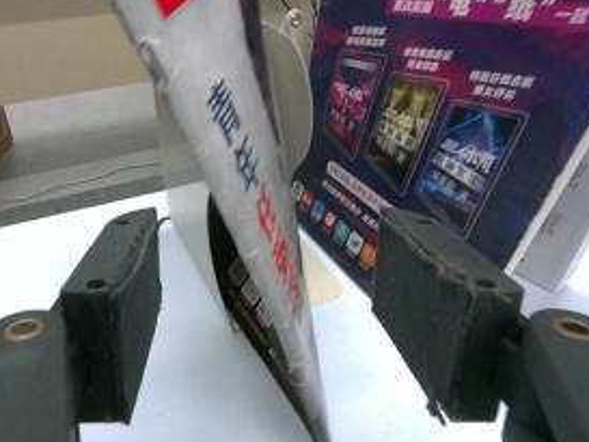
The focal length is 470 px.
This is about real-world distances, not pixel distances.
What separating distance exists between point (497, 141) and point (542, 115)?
0.078 feet

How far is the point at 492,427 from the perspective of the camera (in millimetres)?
258

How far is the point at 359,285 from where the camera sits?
33.1 centimetres

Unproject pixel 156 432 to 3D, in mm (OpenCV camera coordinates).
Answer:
(-71, 109, 235)

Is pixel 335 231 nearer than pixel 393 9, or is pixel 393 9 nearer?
pixel 393 9

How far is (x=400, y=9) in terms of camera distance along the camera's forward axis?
10.86 inches

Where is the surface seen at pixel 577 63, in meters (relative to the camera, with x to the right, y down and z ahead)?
(0.115, -0.065, 0.208)

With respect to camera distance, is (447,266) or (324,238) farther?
(324,238)

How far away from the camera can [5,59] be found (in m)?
1.230

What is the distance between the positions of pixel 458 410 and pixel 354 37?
0.270 metres

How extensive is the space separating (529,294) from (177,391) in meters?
0.240

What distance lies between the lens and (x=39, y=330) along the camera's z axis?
0.208 feet

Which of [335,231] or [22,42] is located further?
[22,42]

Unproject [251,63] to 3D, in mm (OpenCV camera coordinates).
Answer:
(-16, -58, 171)

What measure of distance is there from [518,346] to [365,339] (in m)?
0.225

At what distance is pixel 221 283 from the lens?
29.3 centimetres

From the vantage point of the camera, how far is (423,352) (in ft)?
0.295

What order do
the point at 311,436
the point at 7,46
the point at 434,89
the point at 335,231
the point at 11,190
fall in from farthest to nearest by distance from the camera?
the point at 11,190, the point at 7,46, the point at 335,231, the point at 434,89, the point at 311,436

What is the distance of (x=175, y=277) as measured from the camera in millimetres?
323

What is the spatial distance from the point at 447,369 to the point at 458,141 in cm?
19.8

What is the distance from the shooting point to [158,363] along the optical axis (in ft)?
0.877

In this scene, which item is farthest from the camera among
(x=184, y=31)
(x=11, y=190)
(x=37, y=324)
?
(x=11, y=190)

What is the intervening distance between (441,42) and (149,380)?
24.4cm
